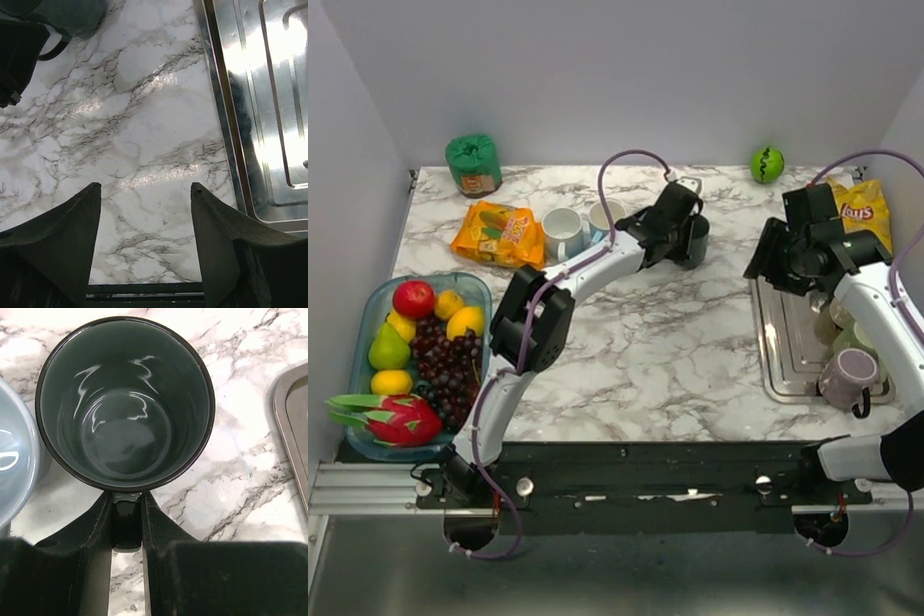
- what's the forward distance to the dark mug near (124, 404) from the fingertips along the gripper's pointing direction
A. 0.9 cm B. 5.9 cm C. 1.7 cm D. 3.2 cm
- B.
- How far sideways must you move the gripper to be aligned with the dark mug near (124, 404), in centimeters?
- Left: 0.3 cm.
